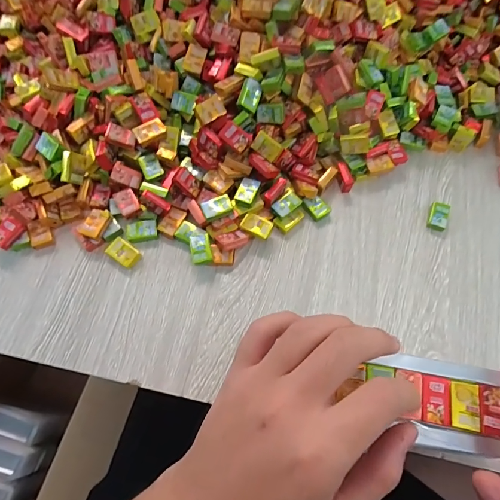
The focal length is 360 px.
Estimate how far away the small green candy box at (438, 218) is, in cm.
34.4
